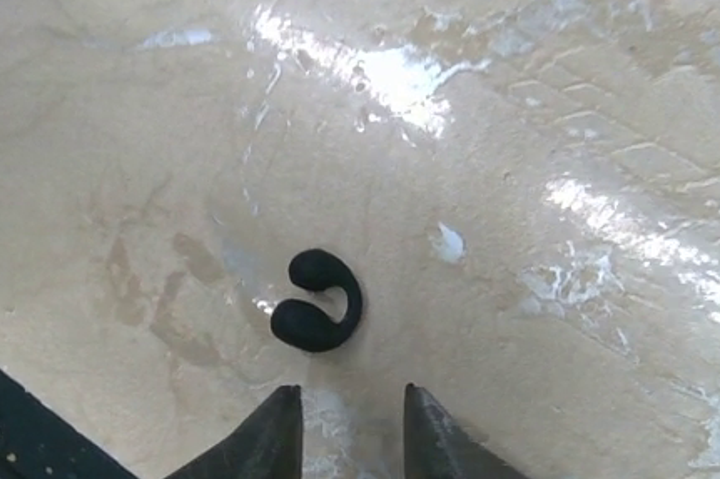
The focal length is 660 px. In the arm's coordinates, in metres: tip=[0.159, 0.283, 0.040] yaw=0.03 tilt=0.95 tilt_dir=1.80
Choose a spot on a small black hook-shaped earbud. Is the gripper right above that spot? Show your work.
Small black hook-shaped earbud: at (318, 301)
Where the gripper would land: (382, 393)
Gap right in the image ≈ -0.018 m
Gap up in the image ≈ 0.025 m
Image right, in the arm's axes = (cos(yaw), sin(yaw)) = (cos(0.03), sin(0.03)) = (1.000, 0.030)
Image up, in the arm's axes = (-sin(yaw), cos(yaw)) = (-0.030, 1.000)
Move = gap right × image right + gap up × image up = -0.018 × (1.000, 0.030) + 0.025 × (-0.030, 1.000) = (-0.019, 0.024) m
Goal = tip + move = (0.159, 0.283) + (-0.019, 0.024) = (0.140, 0.307) m
Length of the move = √((-0.019)² + 0.024²) = 0.031 m
Lined up (within 0.02 m)? 0.031 ≥ 0.02, so no
